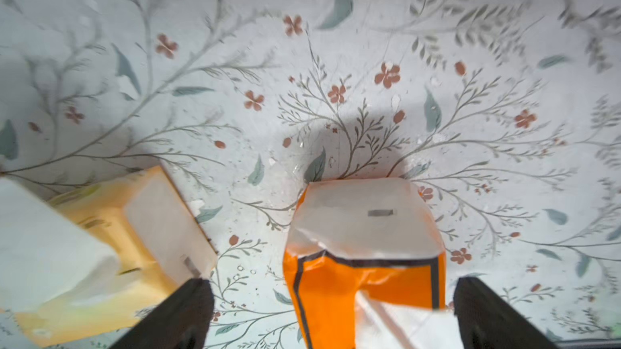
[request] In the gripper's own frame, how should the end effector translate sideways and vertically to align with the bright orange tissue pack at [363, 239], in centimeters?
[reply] The alignment correction needed for the bright orange tissue pack at [363, 239] in the gripper frame is 1.3 centimeters to the right and 2.6 centimeters down.
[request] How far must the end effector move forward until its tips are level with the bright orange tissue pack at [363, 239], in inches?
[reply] Approximately 1.9 inches.
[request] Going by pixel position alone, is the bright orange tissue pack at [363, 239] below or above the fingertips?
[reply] The bright orange tissue pack at [363, 239] appears above the fingertips in the shot.
